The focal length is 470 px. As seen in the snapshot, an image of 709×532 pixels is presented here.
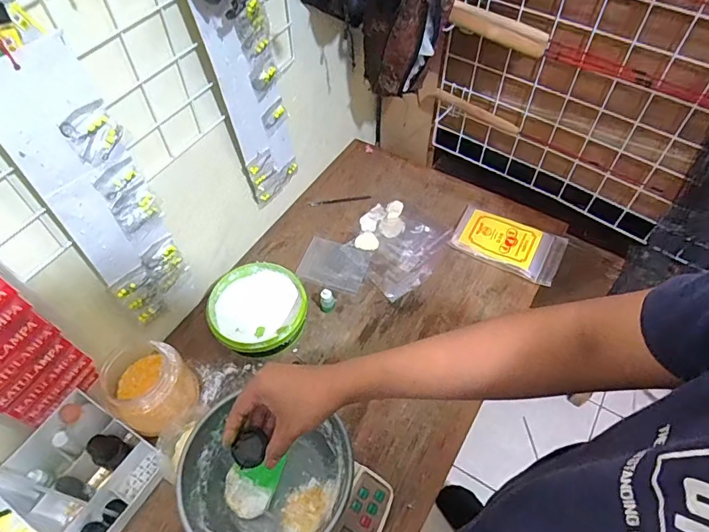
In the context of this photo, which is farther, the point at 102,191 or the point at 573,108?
the point at 573,108

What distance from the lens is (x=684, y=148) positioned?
2.413ft

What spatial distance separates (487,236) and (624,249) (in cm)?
28.6

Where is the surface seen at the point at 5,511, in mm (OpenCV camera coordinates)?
(-417, 294, 565)

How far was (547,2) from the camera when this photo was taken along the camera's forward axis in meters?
0.72

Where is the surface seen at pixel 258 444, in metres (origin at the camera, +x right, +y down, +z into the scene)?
(-0.106, 0.196, 0.519)

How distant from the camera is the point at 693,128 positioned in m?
0.71

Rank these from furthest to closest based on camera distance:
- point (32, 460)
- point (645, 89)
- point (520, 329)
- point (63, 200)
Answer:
1. point (645, 89)
2. point (32, 460)
3. point (63, 200)
4. point (520, 329)

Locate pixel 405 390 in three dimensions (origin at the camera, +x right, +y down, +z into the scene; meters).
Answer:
(0.050, 0.123, 0.466)

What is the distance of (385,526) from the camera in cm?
62.8

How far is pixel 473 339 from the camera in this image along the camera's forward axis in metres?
0.45

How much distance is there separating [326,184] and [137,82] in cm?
49.1

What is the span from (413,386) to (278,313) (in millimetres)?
385

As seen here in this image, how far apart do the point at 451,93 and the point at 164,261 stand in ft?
2.08

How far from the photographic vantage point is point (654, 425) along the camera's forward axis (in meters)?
0.32

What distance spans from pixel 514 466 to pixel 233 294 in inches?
38.28

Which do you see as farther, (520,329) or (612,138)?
(612,138)

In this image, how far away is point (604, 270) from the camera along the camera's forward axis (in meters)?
1.00

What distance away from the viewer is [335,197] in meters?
0.97

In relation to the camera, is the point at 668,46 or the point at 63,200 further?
the point at 668,46

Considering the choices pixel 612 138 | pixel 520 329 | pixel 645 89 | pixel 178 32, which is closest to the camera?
pixel 520 329

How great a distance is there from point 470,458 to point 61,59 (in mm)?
1303

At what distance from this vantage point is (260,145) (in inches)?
29.57
